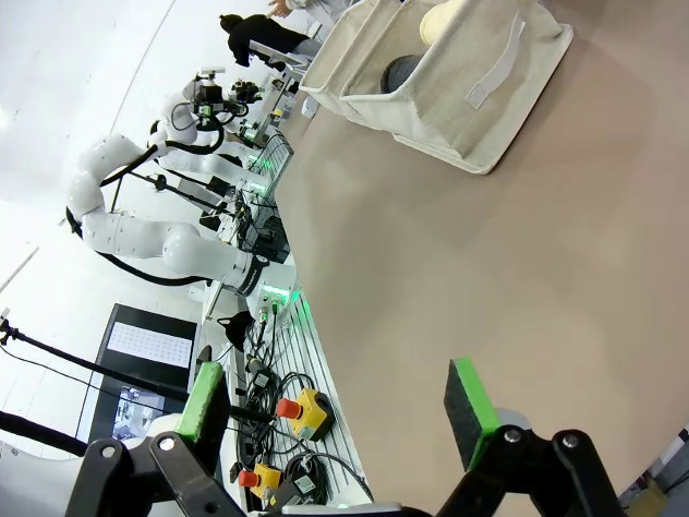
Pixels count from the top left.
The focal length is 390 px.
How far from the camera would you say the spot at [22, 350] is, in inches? Depth: 89.1 inches.
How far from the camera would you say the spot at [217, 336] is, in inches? Depth: 94.0 inches.
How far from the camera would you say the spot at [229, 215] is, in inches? Depth: 105.1 inches.
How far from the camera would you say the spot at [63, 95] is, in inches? Depth: 143.9 inches.
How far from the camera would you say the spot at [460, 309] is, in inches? Depth: 14.4 inches.
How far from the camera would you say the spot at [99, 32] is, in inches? Depth: 137.8 inches.
